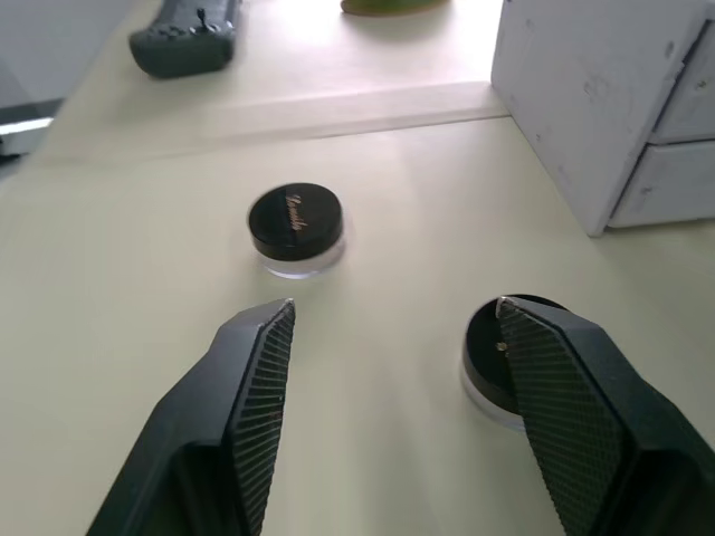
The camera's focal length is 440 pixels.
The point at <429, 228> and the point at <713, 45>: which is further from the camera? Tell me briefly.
The point at <429, 228>, I'd say.
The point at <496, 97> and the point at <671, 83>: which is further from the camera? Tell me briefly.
The point at <496, 97>, I'd say.
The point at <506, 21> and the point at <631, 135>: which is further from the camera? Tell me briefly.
The point at <506, 21>, I'd say.
